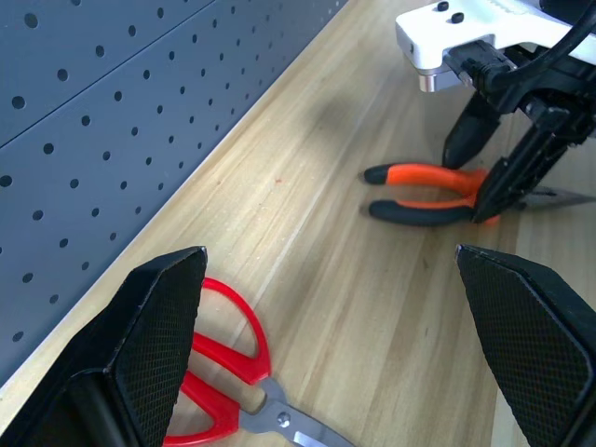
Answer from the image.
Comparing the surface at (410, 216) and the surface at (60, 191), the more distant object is the surface at (410, 216).
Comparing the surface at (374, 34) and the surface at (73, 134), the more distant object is the surface at (374, 34).
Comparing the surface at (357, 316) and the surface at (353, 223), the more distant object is the surface at (353, 223).
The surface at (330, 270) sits 23 centimetres from the camera.
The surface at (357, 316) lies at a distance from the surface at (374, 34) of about 33 centimetres.
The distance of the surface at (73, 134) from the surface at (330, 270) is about 16 centimetres.
